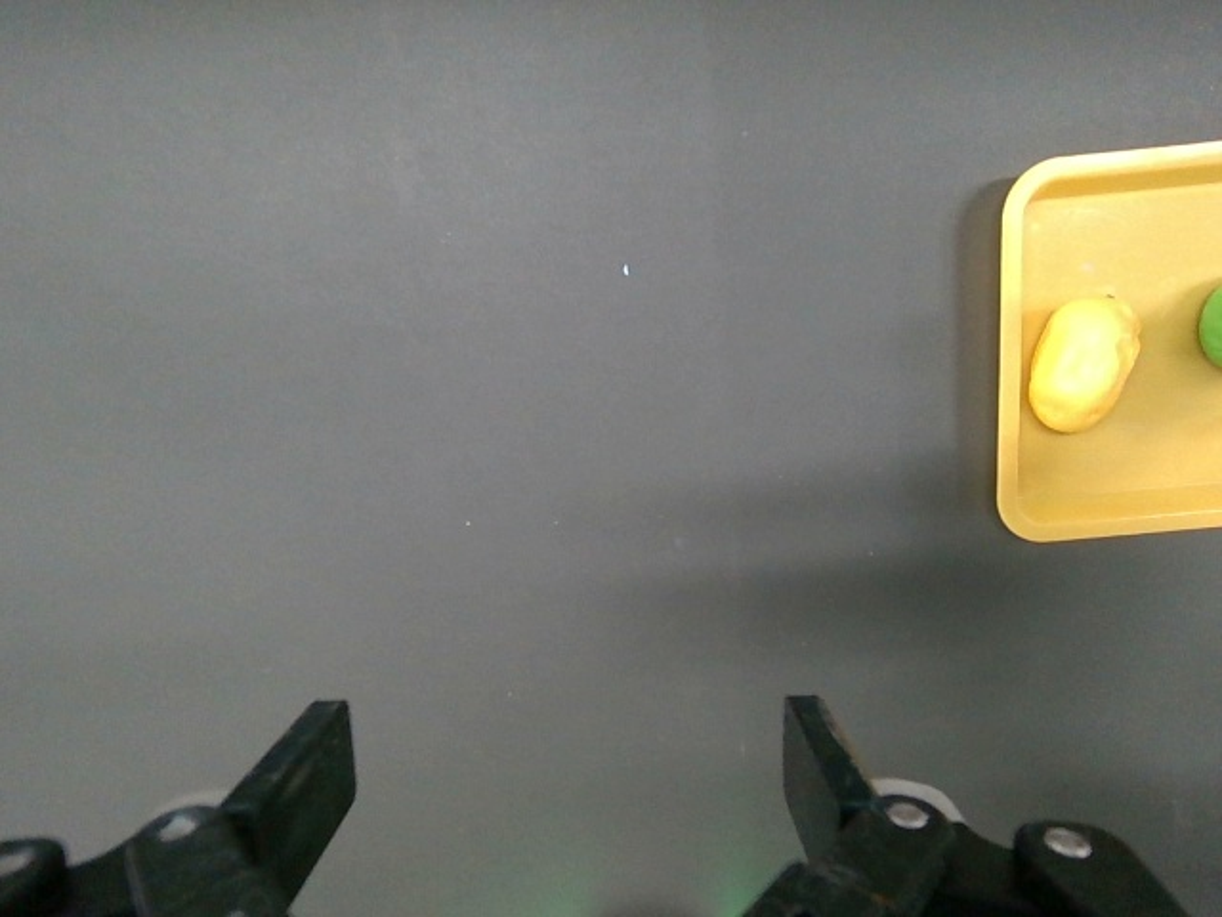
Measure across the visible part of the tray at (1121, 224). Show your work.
True size ≈ 26.6 cm
Opposite edges: (1109, 153), (1109, 535)
Apparent size = 535 - 153 = 382 px
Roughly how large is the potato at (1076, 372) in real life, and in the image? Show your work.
True size ≈ 8.9 cm
Opposite edges: (1052, 426), (1111, 298)
Apparent size = √((1111 - 1052)² + (426 - 298)²) = 141 px
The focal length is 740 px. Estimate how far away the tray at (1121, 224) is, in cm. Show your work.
Depth = focal length · true size / apparent size = 740 · 26.6 / 382 = 51.5 cm
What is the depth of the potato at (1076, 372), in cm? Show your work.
Depth = focal length · true size / apparent size = 740 · 8.9 / 141 = 46.7 cm
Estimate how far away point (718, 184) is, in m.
0.511
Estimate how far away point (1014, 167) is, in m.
0.507
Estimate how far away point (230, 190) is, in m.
0.513
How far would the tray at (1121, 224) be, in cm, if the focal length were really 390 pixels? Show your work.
Depth = focal length · true size / apparent size = 390 · 26.6 / 382 = 27.2 cm
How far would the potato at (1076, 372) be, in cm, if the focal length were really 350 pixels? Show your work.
Depth = focal length · true size / apparent size = 350 · 8.9 / 141 = 22.1 cm
